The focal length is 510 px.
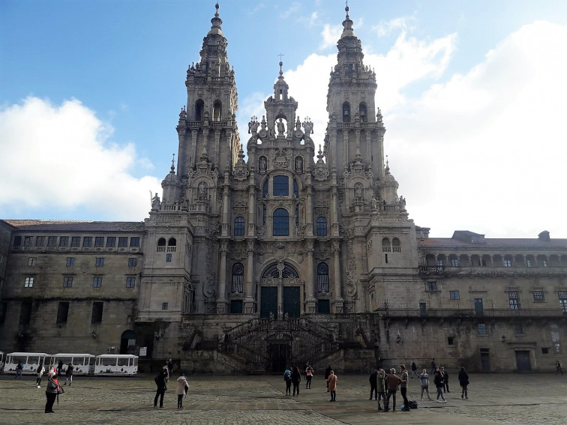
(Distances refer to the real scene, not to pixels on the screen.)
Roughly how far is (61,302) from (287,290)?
80.1 feet

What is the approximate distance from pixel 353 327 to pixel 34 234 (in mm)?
35457

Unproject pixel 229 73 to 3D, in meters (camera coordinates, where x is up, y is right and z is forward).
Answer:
(18.78, -7.32, 69.06)

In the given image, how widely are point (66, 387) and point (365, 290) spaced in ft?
110

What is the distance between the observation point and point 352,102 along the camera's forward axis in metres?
67.7

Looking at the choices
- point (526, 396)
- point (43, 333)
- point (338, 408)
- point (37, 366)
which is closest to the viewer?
point (338, 408)

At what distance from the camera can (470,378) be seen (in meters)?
42.7

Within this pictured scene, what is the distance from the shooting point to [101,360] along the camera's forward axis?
44875 mm

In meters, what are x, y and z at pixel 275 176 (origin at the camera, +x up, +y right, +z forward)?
(4.45, -0.97, 63.38)

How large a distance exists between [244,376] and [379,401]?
71.1ft

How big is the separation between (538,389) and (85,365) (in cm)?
3578

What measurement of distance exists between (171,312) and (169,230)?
861 cm

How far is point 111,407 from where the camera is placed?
2300cm

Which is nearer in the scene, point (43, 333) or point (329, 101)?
point (43, 333)

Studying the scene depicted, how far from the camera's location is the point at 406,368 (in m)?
49.4

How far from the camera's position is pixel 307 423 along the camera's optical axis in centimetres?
1794

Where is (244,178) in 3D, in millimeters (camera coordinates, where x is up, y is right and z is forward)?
(4254, -4855, 63250)

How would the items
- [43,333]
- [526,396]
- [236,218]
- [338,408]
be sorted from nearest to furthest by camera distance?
[338,408] < [526,396] < [43,333] < [236,218]

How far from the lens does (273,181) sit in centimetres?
6325

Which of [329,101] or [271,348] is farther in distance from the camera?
[329,101]

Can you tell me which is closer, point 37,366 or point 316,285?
point 37,366

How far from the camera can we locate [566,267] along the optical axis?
181 feet

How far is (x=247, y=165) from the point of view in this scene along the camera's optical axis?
6456 centimetres
